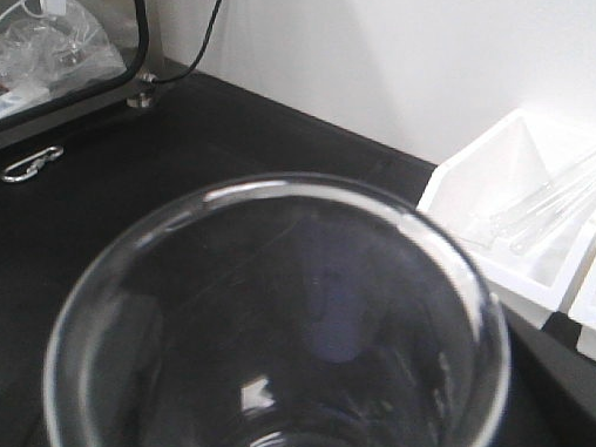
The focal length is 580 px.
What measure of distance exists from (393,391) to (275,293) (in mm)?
28

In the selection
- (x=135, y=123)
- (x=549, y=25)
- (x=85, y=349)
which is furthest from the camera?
(x=135, y=123)

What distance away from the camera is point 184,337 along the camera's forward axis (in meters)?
0.109

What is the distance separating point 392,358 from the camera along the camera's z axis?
10.9cm

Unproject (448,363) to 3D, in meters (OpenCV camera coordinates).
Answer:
(0.025, 0.023, 0.098)

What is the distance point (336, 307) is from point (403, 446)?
2.6 centimetres

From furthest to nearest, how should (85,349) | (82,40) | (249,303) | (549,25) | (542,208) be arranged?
(82,40) > (542,208) > (549,25) > (249,303) > (85,349)

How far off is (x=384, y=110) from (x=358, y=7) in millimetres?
154

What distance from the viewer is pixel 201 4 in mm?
1006

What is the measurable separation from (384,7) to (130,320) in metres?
0.759

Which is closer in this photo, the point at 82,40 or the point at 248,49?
the point at 82,40

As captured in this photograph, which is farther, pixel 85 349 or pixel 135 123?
pixel 135 123

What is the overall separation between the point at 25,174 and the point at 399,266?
2.545ft

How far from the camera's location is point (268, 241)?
112 mm

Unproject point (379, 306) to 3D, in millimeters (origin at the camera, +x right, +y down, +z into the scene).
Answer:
(15, 15, 109)

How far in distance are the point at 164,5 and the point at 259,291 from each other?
1076mm

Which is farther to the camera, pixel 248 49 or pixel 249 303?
pixel 248 49

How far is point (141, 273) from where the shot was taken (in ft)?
0.335

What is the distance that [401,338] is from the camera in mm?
107

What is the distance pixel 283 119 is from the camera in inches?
37.26

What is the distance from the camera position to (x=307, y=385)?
116 millimetres

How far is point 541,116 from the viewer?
0.710 metres

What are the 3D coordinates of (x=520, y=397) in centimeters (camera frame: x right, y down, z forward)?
(3.4, 2.6, 9.1)
